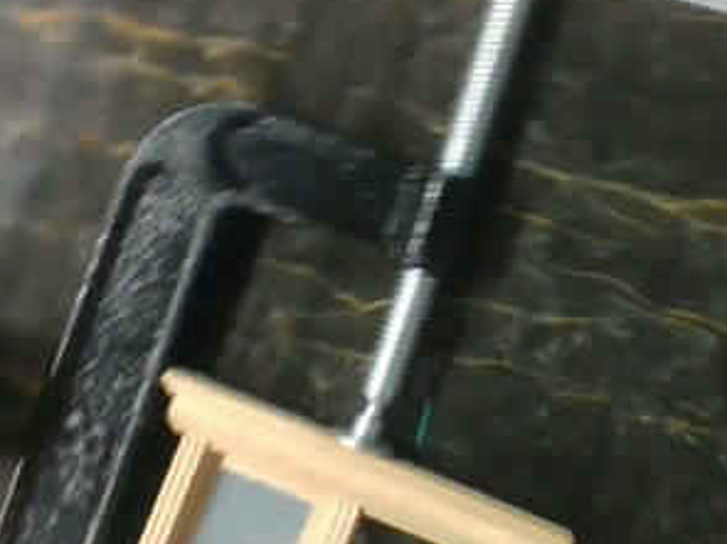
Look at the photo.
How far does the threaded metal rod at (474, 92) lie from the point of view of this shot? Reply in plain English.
Roughly 387 millimeters from the viewpoint.
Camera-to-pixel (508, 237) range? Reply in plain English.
I'd say 403 millimeters.
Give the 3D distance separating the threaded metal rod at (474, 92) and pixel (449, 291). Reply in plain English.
About 73 millimeters apart.
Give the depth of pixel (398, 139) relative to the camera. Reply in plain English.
It's 408 millimeters away.
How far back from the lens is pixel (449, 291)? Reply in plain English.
About 407 millimeters.
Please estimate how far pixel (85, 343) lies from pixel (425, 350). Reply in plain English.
About 125 millimeters, straight-line.
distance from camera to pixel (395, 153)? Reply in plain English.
Around 394 millimeters.
